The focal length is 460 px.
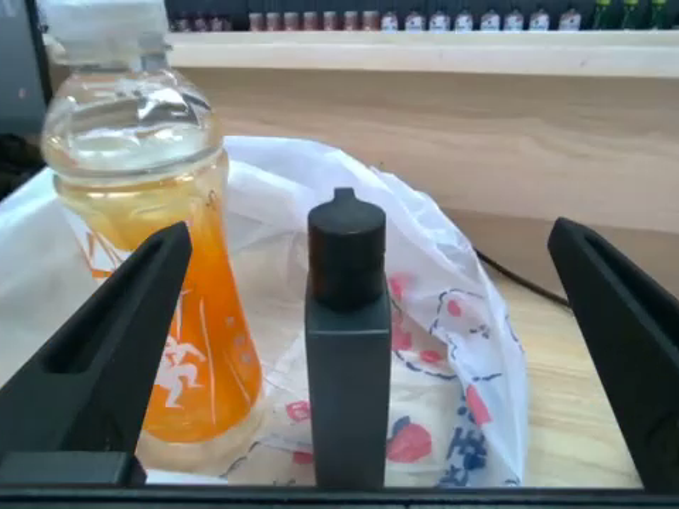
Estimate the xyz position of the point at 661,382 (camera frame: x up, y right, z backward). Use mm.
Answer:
(-22, 56, -80)

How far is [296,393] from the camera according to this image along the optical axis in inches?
10.71

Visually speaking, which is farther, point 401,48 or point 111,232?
point 401,48

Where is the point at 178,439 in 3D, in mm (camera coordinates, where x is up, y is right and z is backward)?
(-89, -77, -222)

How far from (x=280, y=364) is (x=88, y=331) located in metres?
0.215

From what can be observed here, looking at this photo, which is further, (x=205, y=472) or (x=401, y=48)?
(x=401, y=48)

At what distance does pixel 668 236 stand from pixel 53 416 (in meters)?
0.511

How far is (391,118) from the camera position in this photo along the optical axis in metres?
0.465

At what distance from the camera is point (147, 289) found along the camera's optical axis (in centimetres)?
9.4

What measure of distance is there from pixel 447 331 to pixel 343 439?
11.1cm

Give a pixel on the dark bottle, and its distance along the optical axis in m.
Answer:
(348, 352), 0.173 m

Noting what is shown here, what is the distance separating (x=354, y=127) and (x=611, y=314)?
0.414 metres

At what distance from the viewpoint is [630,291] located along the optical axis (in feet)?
0.316

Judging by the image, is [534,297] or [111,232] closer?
[111,232]

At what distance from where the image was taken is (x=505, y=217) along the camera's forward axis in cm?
47.4

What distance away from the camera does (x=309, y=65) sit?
1.167 ft

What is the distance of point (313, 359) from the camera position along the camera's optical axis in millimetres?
176

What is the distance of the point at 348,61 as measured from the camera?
345mm
